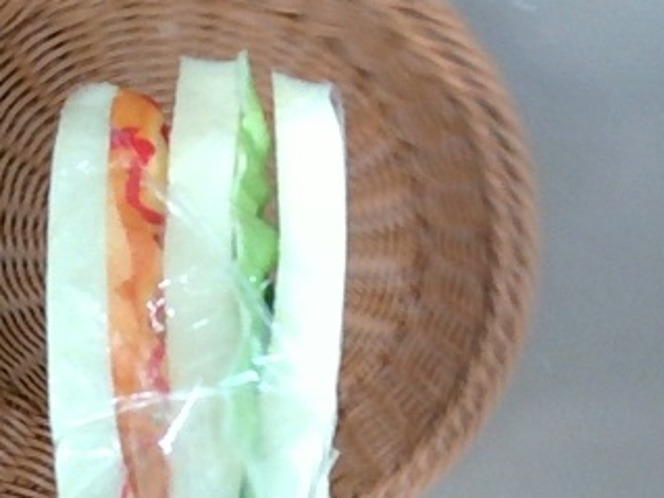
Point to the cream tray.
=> No cream tray in view
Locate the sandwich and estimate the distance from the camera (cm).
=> (196, 401), 12.4 cm
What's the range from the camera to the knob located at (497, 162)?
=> Knob not visible
